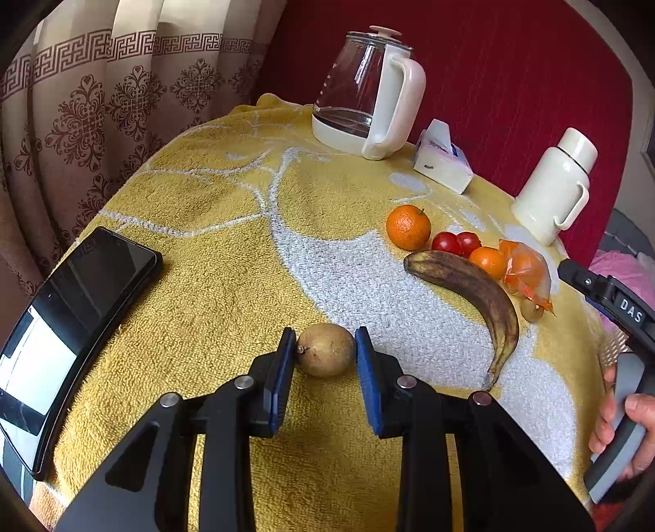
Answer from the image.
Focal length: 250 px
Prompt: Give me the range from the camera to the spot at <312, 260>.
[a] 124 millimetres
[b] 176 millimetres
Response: b

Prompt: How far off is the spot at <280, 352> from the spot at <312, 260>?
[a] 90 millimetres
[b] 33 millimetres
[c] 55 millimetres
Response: a

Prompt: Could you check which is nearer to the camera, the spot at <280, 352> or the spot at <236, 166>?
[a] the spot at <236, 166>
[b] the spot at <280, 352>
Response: b

